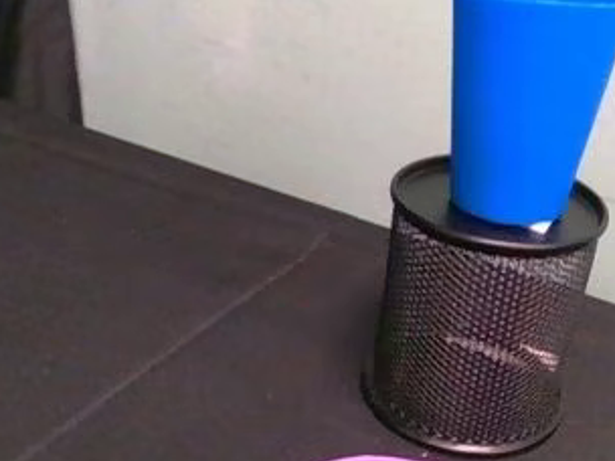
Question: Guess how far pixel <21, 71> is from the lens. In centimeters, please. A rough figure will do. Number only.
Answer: 98

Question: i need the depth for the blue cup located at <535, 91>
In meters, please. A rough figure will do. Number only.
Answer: 0.27

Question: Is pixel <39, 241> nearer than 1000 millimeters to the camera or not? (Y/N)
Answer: Y

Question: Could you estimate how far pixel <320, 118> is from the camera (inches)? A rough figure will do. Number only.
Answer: 33

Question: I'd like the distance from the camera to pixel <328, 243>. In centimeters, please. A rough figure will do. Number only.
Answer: 48

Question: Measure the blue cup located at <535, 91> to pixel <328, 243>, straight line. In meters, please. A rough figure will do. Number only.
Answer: 0.23

